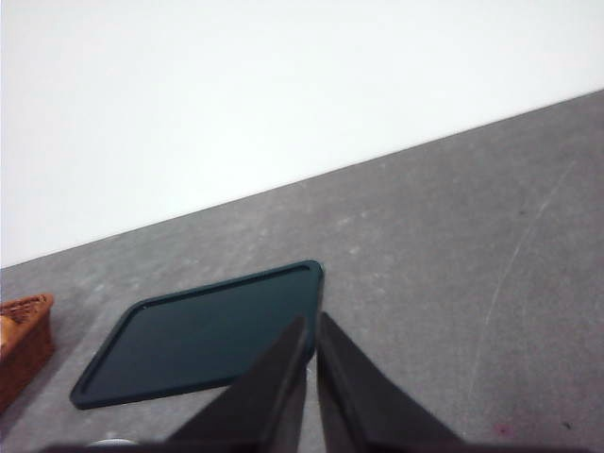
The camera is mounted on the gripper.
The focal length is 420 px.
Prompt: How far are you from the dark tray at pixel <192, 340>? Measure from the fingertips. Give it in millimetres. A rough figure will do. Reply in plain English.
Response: Right now, the dark tray at pixel <192, 340> is 367 millimeters from the gripper tips.

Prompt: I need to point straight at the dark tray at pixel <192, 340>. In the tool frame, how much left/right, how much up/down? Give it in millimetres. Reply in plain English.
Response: In the end effector's frame, pointing the fingers straight at the dark tray at pixel <192, 340> calls for a shift of 126 millimeters left and 207 millimeters down.

